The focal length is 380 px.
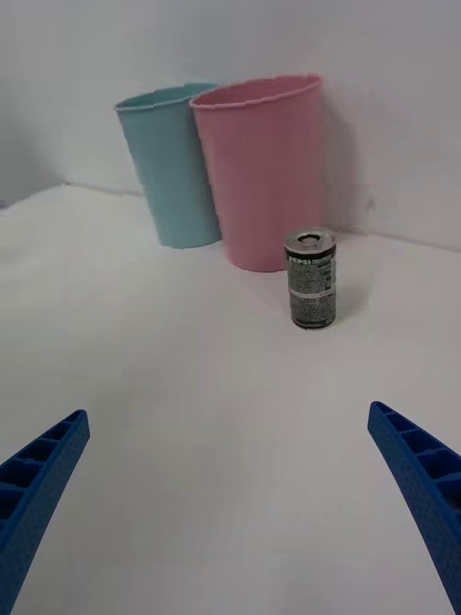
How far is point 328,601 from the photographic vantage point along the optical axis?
23.4 cm

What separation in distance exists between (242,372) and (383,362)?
142 mm

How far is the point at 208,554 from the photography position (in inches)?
10.49

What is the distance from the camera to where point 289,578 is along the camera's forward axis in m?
0.247

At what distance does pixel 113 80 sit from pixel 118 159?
0.172m

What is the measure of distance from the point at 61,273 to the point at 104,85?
40.4cm

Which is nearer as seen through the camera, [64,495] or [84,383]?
[64,495]

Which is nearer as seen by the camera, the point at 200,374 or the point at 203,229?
the point at 200,374

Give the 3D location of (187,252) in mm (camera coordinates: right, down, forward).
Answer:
(-64, -96, 625)

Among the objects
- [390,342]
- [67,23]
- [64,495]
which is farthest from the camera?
[67,23]

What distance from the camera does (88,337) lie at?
0.490 m

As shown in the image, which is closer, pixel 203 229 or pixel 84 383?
pixel 84 383

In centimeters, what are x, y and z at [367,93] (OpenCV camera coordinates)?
(17.4, -26.8, 46.2)

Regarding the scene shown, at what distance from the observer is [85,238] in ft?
2.446

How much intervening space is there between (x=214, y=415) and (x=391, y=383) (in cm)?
17.0

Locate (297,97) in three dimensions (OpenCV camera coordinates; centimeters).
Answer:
(7.7, -23.2, 40.8)

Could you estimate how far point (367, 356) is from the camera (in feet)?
1.266

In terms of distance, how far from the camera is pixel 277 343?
1.387ft

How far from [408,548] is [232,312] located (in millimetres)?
301

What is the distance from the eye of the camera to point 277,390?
1.218ft

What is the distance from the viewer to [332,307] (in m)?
0.420

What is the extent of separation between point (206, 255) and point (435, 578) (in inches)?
18.98

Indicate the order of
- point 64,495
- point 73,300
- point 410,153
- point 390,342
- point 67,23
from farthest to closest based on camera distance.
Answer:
point 67,23, point 73,300, point 410,153, point 390,342, point 64,495
